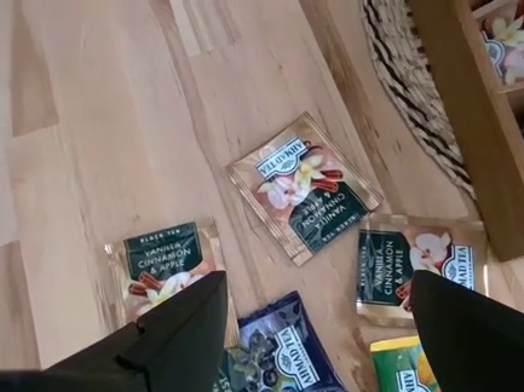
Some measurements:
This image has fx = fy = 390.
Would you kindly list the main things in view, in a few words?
Tea sachets, wooden box, woven mat, black gripper
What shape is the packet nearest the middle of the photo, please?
Roughly square and flat
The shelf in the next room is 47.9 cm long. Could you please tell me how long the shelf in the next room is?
47.9 cm long
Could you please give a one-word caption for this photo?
Teabags
Measure the gap from the fingertips to the loose sachets at x=300, y=188. Reply in plain English.
About 5.3 inches from the loose sachets at x=300, y=188.
